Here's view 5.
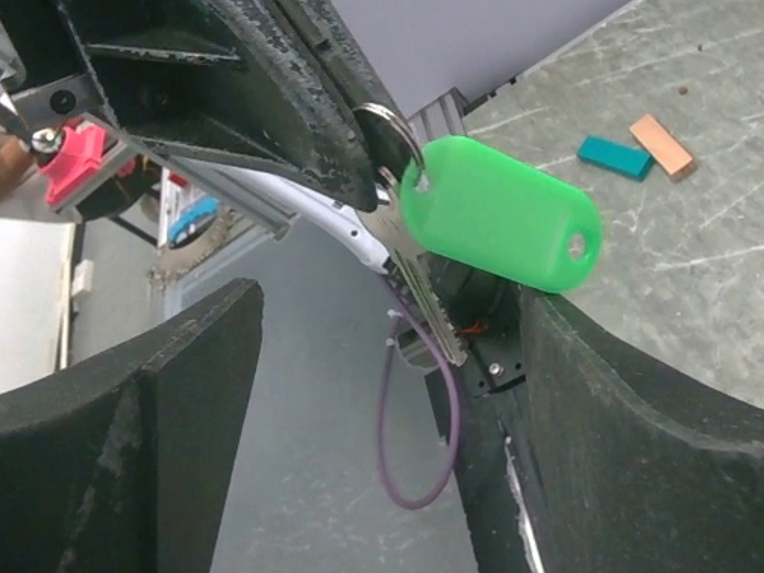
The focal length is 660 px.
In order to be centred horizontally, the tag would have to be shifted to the left.
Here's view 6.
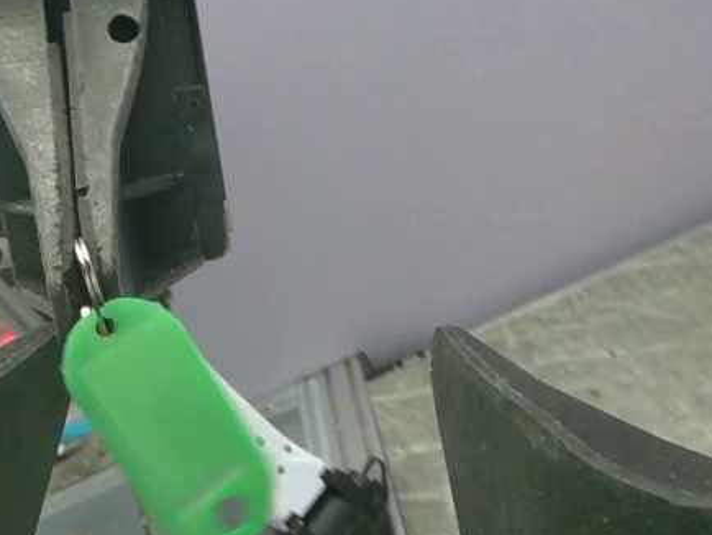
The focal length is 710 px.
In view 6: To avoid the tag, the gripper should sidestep right.
